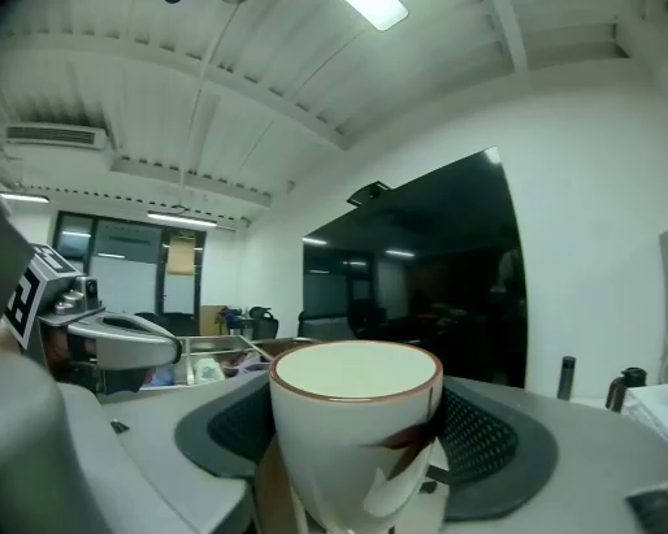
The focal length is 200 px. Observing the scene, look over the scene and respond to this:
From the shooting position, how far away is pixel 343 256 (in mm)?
973

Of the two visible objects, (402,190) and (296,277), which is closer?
(402,190)

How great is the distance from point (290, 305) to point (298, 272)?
412 millimetres

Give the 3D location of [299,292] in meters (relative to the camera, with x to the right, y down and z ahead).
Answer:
(-0.380, 0.282, 2.132)

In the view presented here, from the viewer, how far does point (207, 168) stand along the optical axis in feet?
7.511

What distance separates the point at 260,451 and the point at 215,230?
4.643m

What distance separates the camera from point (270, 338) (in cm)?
190.5

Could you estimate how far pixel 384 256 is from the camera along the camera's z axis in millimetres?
748

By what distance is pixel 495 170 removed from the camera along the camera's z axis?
1.356 ft

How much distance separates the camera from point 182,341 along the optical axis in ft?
1.938

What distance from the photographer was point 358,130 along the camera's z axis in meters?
1.722

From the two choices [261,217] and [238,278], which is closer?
[261,217]

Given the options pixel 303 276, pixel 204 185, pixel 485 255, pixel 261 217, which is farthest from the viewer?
pixel 261 217

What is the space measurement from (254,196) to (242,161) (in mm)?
752

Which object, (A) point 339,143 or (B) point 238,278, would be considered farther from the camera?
(B) point 238,278

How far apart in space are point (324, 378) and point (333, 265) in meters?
0.981

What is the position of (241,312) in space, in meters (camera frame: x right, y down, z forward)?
(-1.742, 0.824, 3.465)

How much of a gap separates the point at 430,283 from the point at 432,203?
269 millimetres

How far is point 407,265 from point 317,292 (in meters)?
0.647

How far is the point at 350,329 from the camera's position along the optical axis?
891mm

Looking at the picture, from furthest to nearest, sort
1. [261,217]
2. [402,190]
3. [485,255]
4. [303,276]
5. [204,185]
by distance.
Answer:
1. [261,217]
2. [204,185]
3. [303,276]
4. [402,190]
5. [485,255]

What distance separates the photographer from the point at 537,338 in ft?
1.921

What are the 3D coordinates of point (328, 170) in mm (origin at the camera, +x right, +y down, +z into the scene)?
(-77, -1030, 2002)
